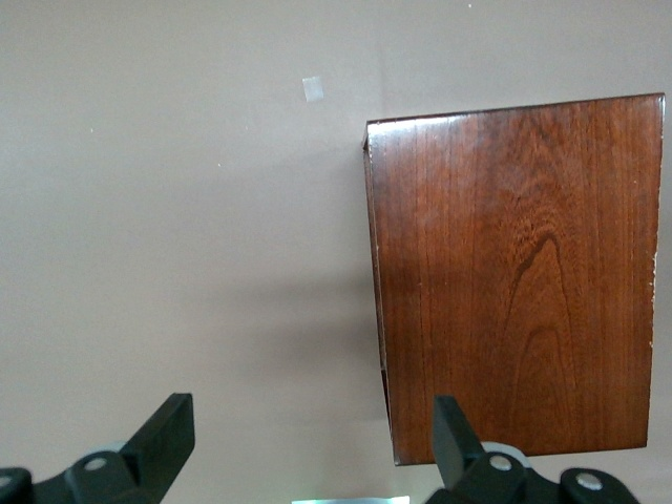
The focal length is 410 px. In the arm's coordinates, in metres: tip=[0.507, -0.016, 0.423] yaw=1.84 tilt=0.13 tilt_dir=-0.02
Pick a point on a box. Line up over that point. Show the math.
Box: pixel (515, 273)
Going straight down, the gripper lands at: (343, 237)
Error right in the image ≈ 0.165 m
Error up in the image ≈ -0.001 m
Image right, in the arm's axes = (cos(yaw), sin(yaw)) = (cos(1.84), sin(1.84)) = (-0.266, 0.964)
Image up, in the arm's axes = (-sin(yaw), cos(yaw)) = (-0.964, -0.266)
Move = error right × image right + error up × image up = 0.165 × (-0.266, 0.964) + (-0.001) × (-0.964, -0.266) = (-0.043, 0.159) m
Target = tip + move = (0.507, -0.016) + (-0.043, 0.159) = (0.464, 0.143) m
Distance to move = √((-0.043)² + 0.159²) = 0.165 m
Already lined up (within 0.02 m)? 0.165 ≥ 0.02, so no
